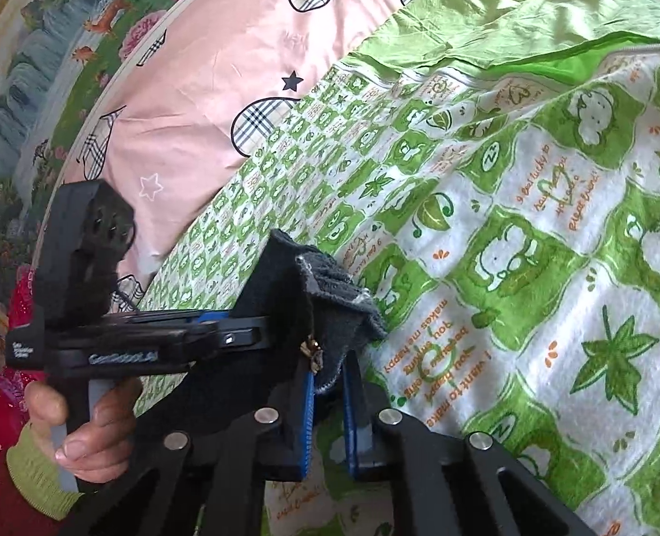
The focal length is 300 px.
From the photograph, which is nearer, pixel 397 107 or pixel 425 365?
pixel 425 365

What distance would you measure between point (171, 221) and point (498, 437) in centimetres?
64.8

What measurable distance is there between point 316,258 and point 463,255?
6.9 cm

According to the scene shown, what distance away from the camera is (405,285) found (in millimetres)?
121

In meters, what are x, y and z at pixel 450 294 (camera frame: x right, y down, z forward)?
(0.044, 0.009, 0.101)

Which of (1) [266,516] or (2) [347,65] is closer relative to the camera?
(1) [266,516]

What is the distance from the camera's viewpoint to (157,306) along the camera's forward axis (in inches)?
20.85

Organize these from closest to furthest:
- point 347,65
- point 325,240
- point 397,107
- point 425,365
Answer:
point 425,365
point 325,240
point 397,107
point 347,65

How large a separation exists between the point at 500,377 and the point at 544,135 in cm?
9.8

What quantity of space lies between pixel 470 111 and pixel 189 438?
243mm

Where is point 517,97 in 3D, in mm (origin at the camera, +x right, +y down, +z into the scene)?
(128, -118, 146)

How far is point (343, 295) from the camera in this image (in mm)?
117

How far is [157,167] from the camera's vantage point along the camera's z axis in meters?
0.517

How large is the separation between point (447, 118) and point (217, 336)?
21.4 centimetres

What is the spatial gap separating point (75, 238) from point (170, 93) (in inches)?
21.83

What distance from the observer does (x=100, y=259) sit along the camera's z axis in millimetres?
135

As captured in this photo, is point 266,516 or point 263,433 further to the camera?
point 266,516

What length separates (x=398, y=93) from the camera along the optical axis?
0.288 m

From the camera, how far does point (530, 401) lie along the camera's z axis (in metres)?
0.061

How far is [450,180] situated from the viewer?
0.124 meters

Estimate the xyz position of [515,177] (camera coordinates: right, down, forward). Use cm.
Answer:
(7.7, -3.9, 10.2)

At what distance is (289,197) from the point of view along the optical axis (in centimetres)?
37.1

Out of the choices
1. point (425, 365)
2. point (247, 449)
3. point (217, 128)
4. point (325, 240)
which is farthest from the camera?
point (217, 128)
